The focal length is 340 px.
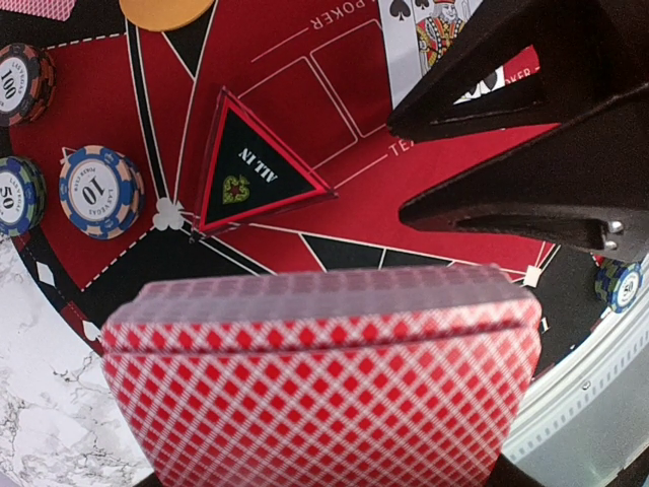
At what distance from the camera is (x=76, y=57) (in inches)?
4.47

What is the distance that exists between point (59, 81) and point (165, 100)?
0.062 m

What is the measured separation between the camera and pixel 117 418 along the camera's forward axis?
0.186 meters

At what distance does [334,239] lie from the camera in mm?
162

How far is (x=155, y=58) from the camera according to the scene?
0.122 meters

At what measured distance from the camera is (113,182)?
0.410 feet

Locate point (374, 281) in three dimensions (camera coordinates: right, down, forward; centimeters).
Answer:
(0.6, 0.5, 5.0)

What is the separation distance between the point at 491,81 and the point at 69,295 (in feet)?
0.823

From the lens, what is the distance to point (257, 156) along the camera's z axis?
14.0 centimetres

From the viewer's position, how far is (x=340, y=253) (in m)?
0.165

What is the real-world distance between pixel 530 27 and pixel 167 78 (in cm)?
13.9

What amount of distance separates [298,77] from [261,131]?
2.9cm

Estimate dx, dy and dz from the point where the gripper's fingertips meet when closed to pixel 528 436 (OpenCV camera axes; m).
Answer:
(0.189, 0.126, 0.165)

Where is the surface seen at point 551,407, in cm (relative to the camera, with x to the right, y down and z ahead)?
(20.2, 14.4, 24.7)

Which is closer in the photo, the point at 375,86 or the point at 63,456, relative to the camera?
the point at 375,86

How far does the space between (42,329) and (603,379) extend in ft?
1.552

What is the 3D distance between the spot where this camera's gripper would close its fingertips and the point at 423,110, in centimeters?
10.3

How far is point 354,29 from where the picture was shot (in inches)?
5.13

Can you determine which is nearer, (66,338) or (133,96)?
(133,96)

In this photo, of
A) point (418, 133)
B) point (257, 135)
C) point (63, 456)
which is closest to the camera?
point (418, 133)

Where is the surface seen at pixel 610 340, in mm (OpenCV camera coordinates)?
(254, 81, 232)

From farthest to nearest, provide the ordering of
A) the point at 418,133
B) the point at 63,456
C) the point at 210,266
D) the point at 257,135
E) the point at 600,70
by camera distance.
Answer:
the point at 63,456
the point at 210,266
the point at 257,135
the point at 418,133
the point at 600,70

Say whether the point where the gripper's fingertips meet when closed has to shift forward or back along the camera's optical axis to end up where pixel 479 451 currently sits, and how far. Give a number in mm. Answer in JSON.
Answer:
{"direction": "back", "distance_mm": 43}

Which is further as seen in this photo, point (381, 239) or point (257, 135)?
point (381, 239)

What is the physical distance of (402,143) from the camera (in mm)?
151

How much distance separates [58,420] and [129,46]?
0.852ft

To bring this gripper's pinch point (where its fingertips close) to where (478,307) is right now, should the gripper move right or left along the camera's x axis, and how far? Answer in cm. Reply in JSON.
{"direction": "right", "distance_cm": 1.8}
